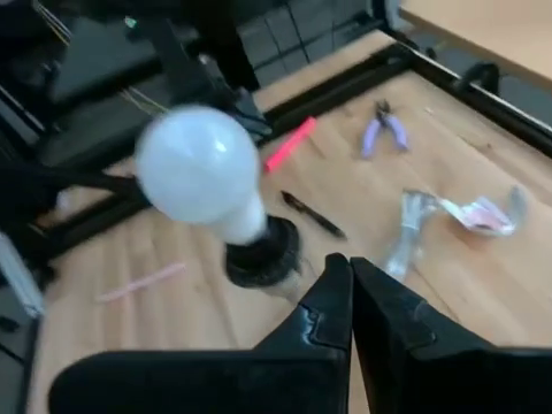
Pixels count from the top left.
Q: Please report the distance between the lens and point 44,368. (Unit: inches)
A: 19.4in
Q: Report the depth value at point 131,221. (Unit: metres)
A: 0.623m
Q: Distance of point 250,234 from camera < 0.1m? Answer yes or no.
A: No
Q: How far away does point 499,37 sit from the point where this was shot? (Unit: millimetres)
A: 607mm
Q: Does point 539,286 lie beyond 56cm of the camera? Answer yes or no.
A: No
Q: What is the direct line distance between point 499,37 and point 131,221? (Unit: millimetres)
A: 693mm
